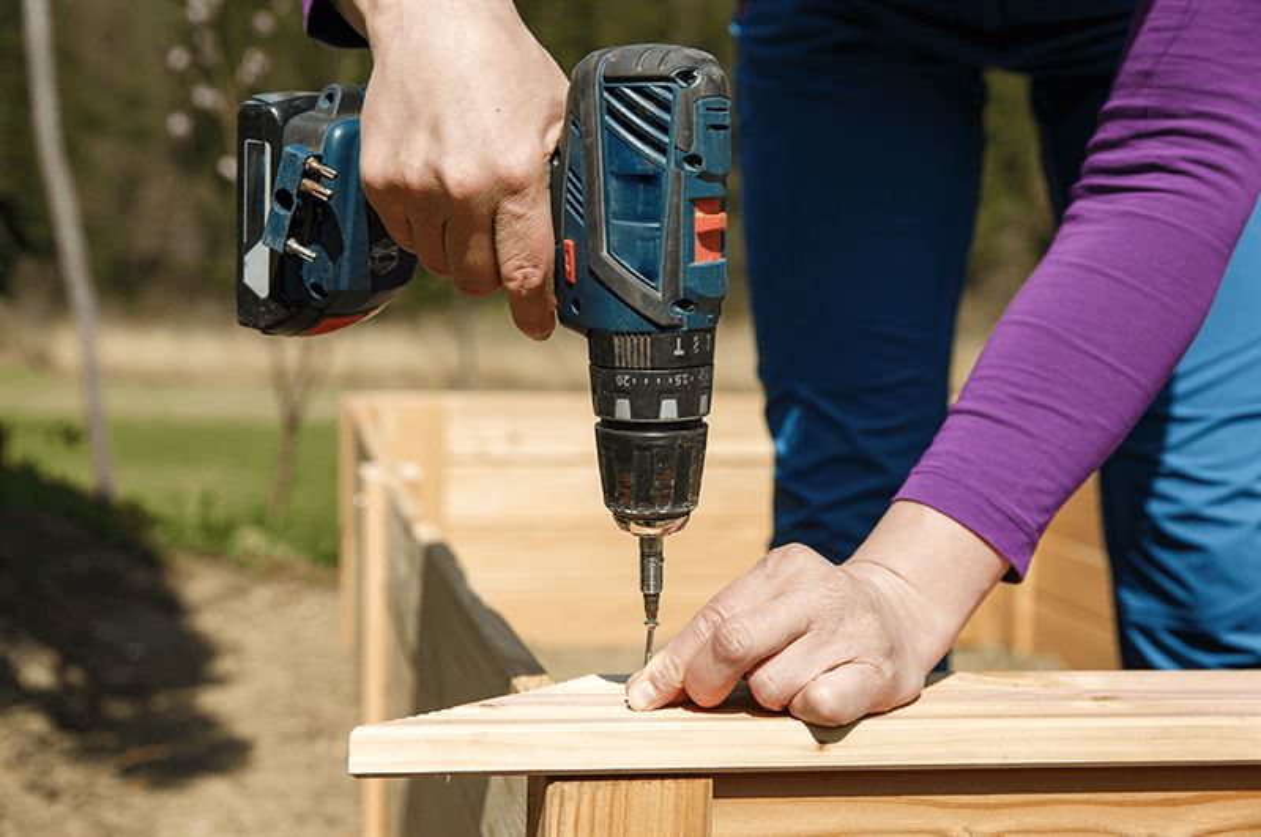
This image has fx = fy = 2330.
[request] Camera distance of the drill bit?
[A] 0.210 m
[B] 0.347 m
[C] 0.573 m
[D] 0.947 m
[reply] D
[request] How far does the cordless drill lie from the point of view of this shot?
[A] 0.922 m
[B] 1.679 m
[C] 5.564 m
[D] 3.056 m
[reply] A
